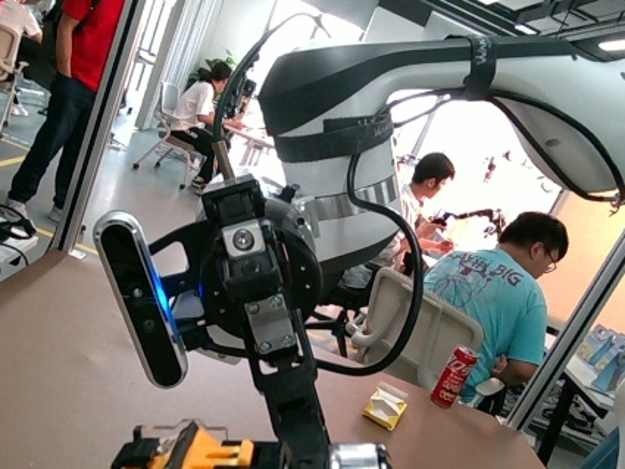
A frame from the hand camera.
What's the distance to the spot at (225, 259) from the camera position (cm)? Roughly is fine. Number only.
34
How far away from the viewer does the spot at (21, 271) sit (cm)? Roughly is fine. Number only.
111
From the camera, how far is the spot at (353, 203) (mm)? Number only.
441
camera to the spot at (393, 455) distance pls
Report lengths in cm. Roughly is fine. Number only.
107
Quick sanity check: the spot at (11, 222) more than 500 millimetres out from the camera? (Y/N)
Y
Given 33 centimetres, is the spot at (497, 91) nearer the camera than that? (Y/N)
N
